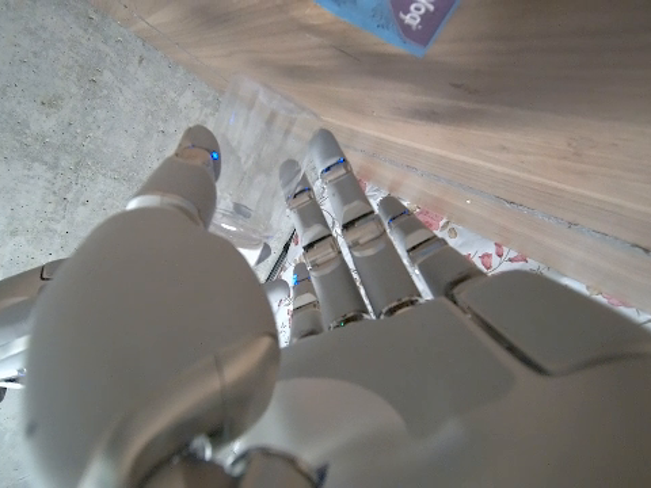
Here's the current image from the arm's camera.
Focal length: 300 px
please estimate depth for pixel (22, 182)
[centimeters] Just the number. 53.4
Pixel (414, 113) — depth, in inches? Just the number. 8.3
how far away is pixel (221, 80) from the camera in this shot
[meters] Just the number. 0.509
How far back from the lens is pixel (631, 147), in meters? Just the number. 0.132
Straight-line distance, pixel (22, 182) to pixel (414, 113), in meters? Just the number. 0.734
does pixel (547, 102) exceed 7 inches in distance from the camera nope
